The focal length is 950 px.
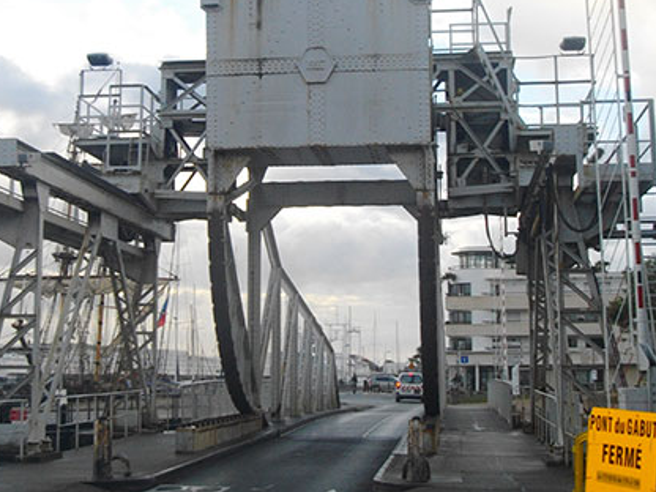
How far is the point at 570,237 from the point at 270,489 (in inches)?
353

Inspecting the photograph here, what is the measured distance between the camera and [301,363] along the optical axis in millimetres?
33316

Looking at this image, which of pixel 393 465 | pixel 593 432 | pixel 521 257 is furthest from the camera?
pixel 521 257

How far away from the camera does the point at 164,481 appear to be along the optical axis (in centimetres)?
1607

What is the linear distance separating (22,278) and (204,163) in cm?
591

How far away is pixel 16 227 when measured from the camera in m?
20.4

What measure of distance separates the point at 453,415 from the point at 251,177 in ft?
61.1

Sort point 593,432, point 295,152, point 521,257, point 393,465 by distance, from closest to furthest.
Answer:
point 593,432, point 393,465, point 295,152, point 521,257

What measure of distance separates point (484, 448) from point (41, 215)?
436 inches

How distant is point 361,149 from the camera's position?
20.4 metres

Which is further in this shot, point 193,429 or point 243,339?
point 243,339

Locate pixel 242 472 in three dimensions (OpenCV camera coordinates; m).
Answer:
(-1.56, 4.11, 17.53)

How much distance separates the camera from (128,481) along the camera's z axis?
15.3m

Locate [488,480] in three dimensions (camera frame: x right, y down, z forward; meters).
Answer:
(2.68, 3.91, 16.06)

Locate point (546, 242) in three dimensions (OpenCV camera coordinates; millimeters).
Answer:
(4974, -94, 21635)

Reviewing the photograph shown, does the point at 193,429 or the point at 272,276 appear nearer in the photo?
the point at 193,429

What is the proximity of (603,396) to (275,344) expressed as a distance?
11.1m

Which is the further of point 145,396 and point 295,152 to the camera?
point 145,396

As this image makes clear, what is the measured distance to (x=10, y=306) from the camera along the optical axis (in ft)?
66.0

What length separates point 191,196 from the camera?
84.4 ft

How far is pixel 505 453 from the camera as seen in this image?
2068 centimetres

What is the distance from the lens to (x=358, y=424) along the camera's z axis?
3113cm

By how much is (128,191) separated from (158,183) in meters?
0.86
